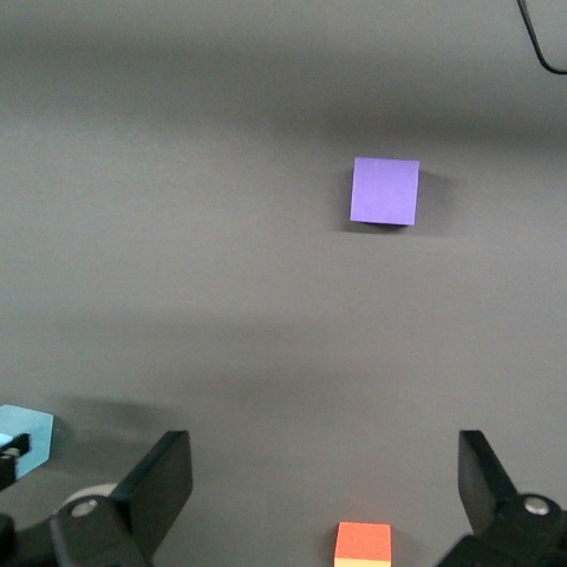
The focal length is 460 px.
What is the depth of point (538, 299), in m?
0.49
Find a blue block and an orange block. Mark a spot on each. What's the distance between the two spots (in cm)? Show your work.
Blue block: pixel (37, 437), depth ≈ 53.0 cm
Orange block: pixel (363, 545), depth ≈ 50.6 cm
Difference in the image plane ≈ 39.7 cm
Depth difference = 53.0 − 50.6 = 2.4 cm
Total distance = √(difference in the image plane² + depth difference²) = √(39.7² + 2.4²) = 39.8 cm
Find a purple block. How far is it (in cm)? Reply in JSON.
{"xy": [384, 190], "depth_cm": 43.6}
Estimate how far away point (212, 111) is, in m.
0.49
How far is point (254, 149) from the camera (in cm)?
49.7
